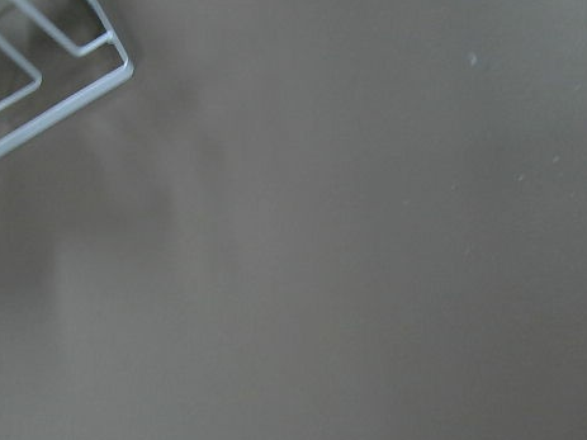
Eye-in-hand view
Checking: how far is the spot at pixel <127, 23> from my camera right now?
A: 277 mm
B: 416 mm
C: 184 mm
B
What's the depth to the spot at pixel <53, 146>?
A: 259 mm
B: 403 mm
B
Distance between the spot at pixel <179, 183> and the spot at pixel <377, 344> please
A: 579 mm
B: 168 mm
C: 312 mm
B
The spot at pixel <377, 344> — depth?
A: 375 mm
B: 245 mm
A
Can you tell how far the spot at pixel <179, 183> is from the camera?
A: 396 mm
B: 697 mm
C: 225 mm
A
